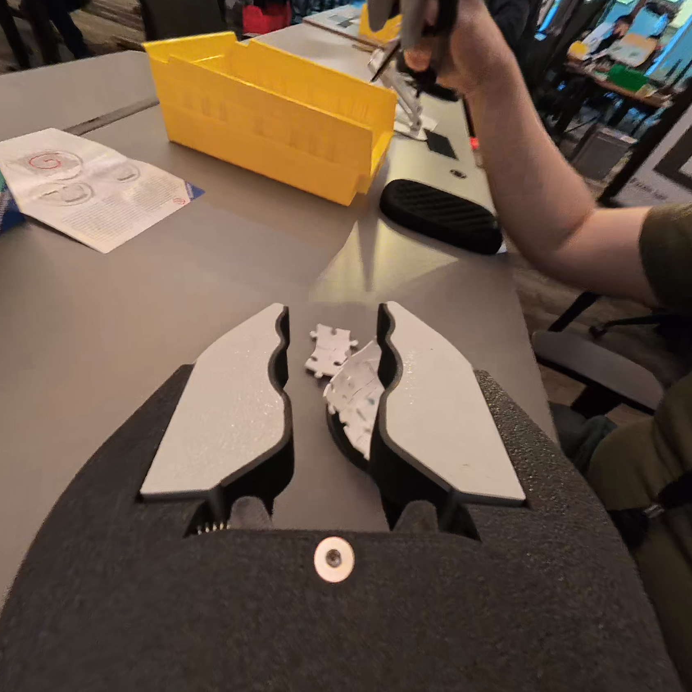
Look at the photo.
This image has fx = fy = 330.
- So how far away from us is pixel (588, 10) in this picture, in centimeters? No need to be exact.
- About 136 centimeters
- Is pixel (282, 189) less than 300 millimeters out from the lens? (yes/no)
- No
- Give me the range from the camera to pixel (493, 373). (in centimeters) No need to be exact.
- About 32 centimeters
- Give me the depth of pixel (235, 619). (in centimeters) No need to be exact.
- About 5 centimeters
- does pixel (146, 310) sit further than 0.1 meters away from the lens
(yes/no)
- Yes
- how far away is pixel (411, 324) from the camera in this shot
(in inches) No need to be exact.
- About 4 inches
